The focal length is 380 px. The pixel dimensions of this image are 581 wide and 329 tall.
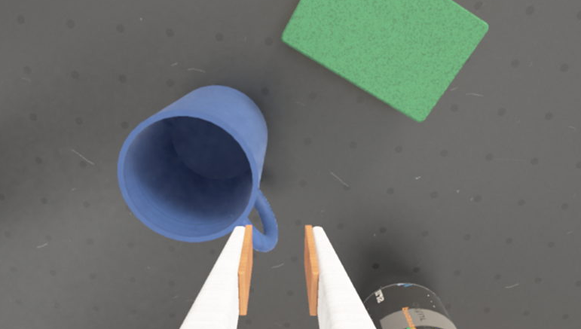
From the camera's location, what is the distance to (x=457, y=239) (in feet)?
1.011

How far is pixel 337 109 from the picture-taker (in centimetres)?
27.4

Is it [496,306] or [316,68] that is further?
[496,306]

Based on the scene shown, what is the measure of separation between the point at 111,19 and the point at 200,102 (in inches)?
4.27

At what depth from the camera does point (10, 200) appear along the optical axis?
0.295 metres

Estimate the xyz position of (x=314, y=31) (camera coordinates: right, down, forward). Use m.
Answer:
(0.014, -0.077, 0.221)

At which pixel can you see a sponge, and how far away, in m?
(386, 39), 0.223 m

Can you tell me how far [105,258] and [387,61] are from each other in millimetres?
267

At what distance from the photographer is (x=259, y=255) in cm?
31.3

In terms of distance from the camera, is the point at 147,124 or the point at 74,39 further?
the point at 74,39

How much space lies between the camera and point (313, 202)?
297 millimetres

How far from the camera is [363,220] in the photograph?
0.303 metres

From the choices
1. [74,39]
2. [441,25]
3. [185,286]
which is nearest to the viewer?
[441,25]

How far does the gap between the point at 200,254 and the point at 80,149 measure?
4.87 inches

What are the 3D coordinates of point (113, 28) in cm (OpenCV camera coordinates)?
(-12.0, -9.2, 25.4)

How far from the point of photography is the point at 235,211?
0.218 meters

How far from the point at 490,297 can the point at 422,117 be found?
7.37 inches

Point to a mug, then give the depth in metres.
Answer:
(199, 168), 0.283 metres

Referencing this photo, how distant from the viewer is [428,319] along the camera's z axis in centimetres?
27.8
